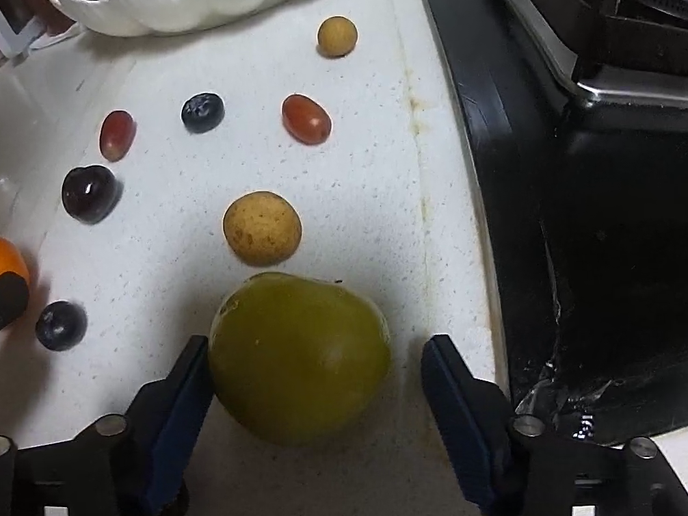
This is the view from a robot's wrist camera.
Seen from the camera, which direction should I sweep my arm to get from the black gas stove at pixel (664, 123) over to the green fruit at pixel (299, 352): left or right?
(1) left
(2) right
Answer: (1)
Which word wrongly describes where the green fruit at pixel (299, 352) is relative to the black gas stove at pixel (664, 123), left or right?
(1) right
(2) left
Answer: (1)
